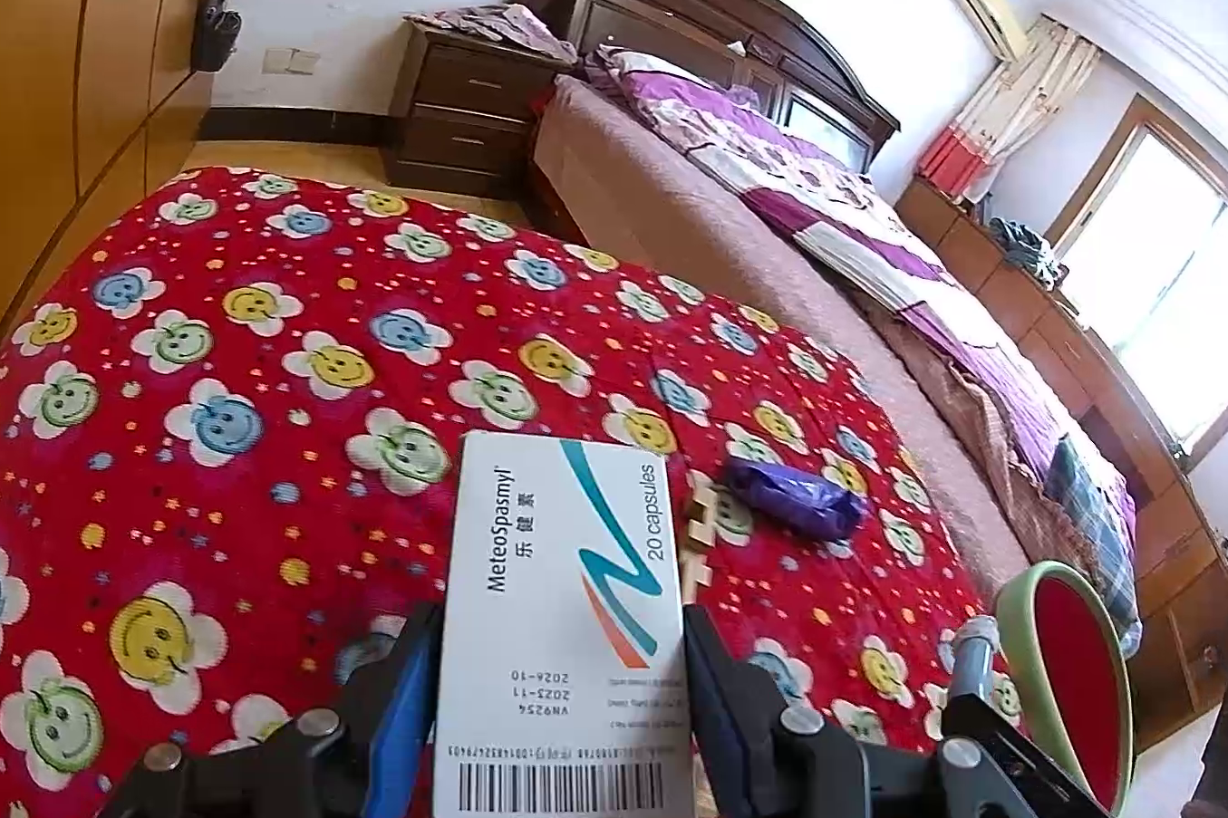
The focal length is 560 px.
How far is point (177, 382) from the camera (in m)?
0.179
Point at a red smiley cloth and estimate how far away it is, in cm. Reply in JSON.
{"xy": [167, 418], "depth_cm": 16.9}
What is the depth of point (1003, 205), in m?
2.288
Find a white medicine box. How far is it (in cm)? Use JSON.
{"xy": [565, 626], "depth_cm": 10.5}
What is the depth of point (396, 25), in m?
1.288
